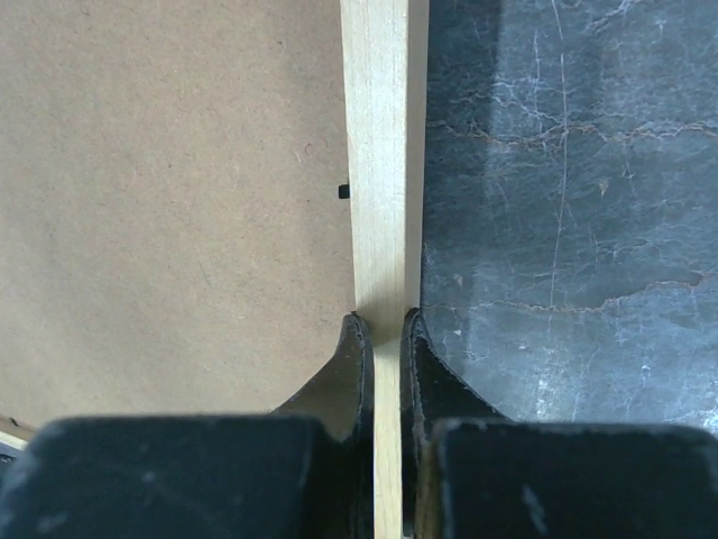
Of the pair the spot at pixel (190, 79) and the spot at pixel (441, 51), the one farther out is the spot at pixel (190, 79).
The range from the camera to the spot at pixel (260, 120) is 162 mm.
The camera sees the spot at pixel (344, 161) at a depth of 158 mm.
